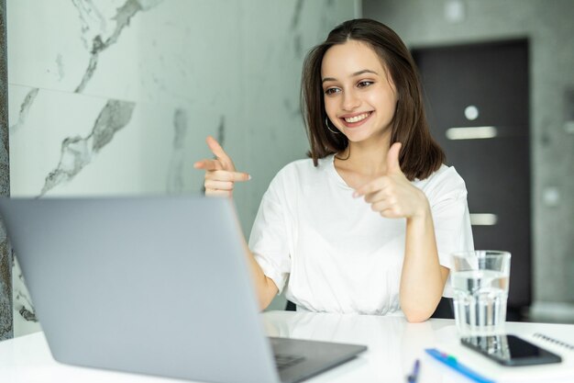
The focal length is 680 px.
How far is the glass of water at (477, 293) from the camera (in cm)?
104.8
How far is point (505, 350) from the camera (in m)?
0.87
